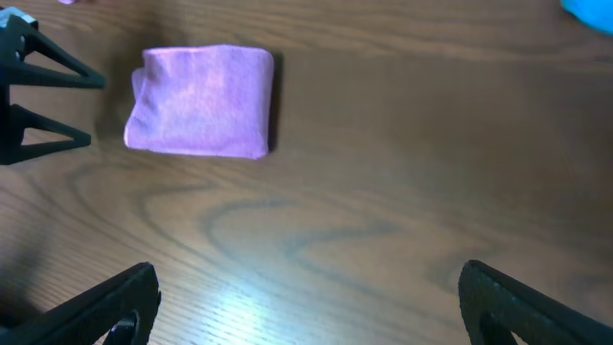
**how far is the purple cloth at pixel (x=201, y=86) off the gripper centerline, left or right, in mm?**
Left: 111 millimetres

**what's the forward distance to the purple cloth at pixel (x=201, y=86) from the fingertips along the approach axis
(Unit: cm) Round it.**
Approx. 27 centimetres

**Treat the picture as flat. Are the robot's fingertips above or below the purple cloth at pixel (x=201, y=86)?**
Below

